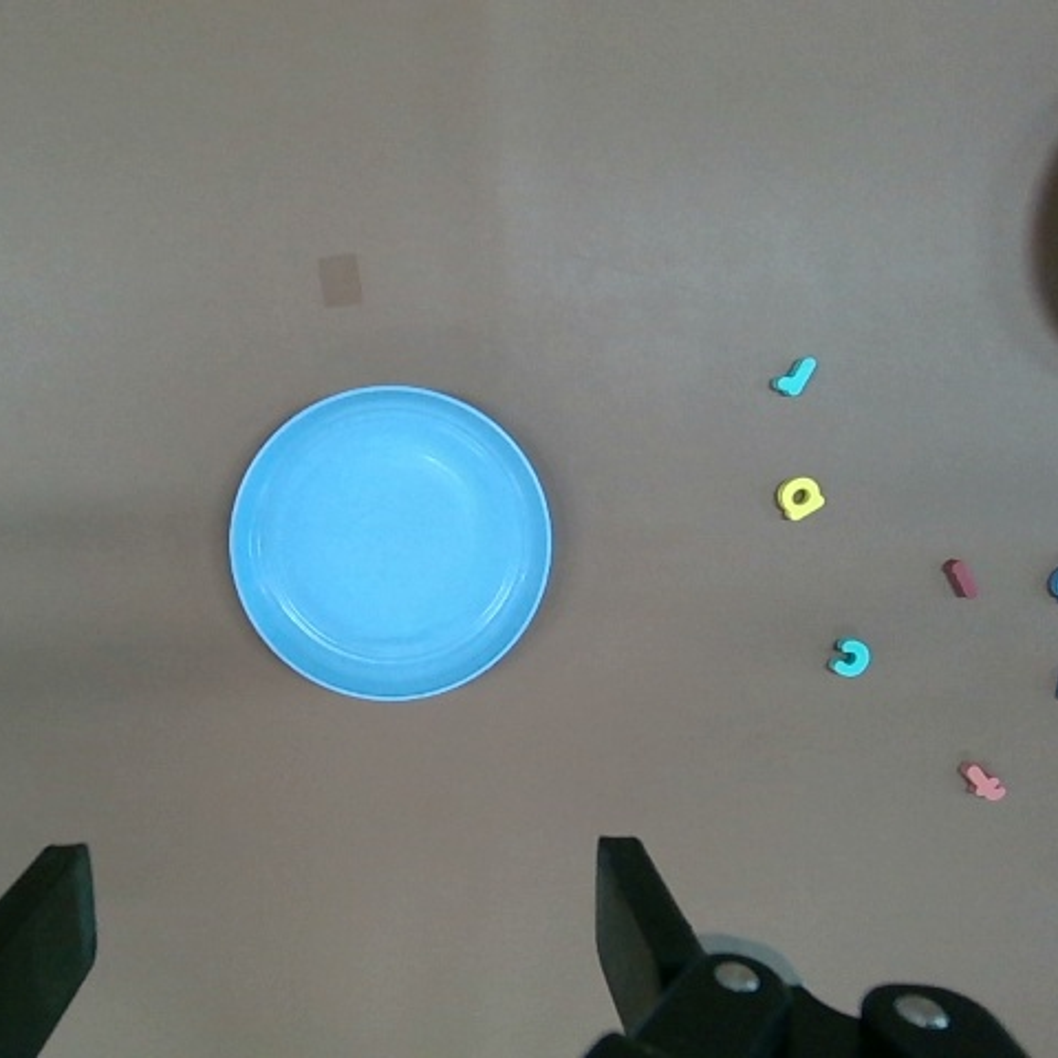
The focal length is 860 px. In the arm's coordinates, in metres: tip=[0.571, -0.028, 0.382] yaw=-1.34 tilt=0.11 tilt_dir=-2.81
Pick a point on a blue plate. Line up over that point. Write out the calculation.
Blue plate: at (389, 523)
Going straight down, the gripper lands at: (380, 519)
Error right in the picture ~ 0.005 m
Error up in the picture ~ -0.003 m
Picture right, in the arm's axes = (cos(yaw), sin(yaw)) = (cos(-1.34), sin(-1.34)) = (0.229, -0.973)
Picture up, in the arm's axes = (-sin(yaw), cos(yaw)) = (0.973, 0.229)
Move = error right * picture right + error up * picture up = 0.005 * (0.229, -0.973) + (-0.003) * (0.973, 0.229) = (-0.002, -0.006) m
New position = tip + move = (0.571, -0.028) + (-0.002, -0.006) = (0.569, -0.034) m
Distance to move = sqrt((-0.002)**2 + (-0.006)**2) = 0.006 m
Lined up before moving (within 0.02 m)? 0.006 < 0.02, so yes
